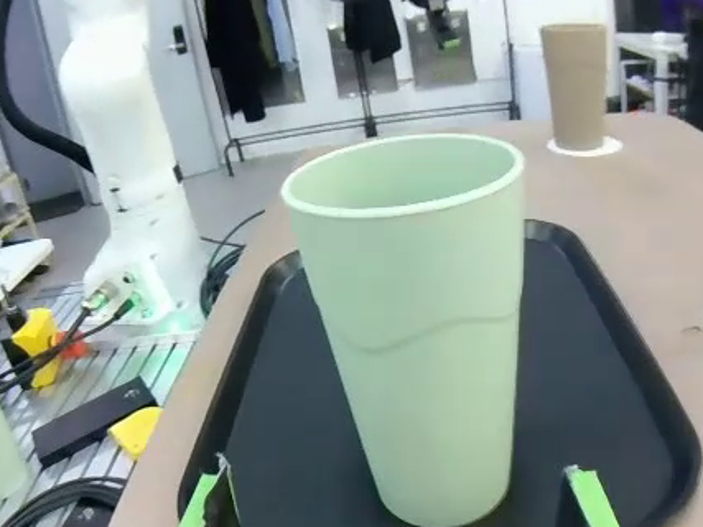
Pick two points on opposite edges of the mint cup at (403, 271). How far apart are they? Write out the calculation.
Physical size ≈ 16.9 cm
Opposite edges: (403, 137), (403, 519)
Apparent size = 519 − 137 = 382 px
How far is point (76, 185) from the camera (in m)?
4.243
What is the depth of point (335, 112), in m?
3.804
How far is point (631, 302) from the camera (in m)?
0.407
